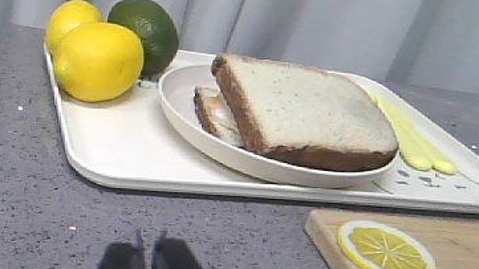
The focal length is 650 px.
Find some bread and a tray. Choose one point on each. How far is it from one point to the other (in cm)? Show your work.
Bread: pixel (299, 114), depth ≈ 49.2 cm
Tray: pixel (122, 145), depth ≈ 48.7 cm
Gap in the image plane ≈ 13.5 cm
Depth gap = 49.2 - 48.7 = 0.5 cm
Total distance = √(gap in the image plane² + depth gap²) = √(13.5² + 0.5²) = 13.5 cm
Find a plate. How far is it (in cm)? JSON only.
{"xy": [178, 82], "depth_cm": 57.8}
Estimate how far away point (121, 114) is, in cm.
53.3
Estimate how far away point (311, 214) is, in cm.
43.0
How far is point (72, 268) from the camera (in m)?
0.346
